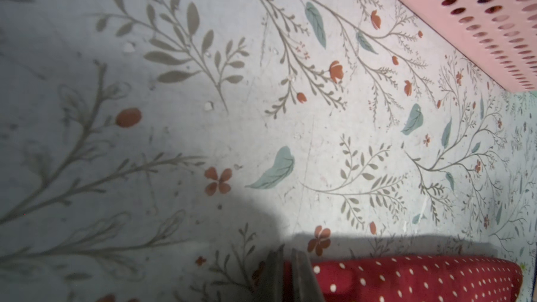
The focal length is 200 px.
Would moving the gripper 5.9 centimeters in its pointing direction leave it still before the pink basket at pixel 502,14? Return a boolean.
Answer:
true
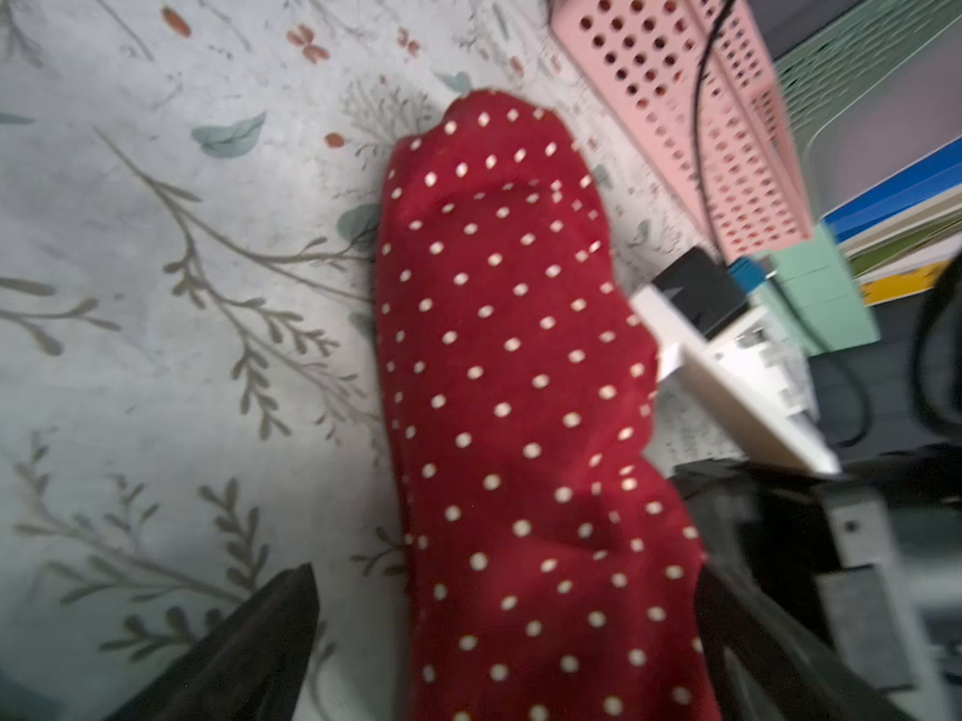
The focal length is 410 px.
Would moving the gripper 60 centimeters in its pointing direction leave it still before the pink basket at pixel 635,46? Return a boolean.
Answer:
false
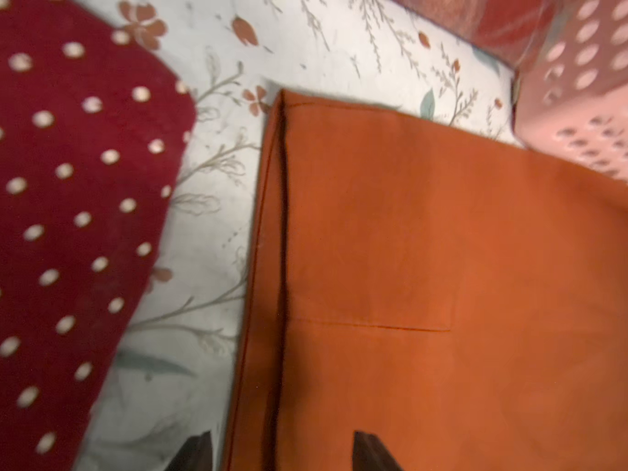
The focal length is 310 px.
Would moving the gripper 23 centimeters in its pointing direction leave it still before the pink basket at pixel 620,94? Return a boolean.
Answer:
false
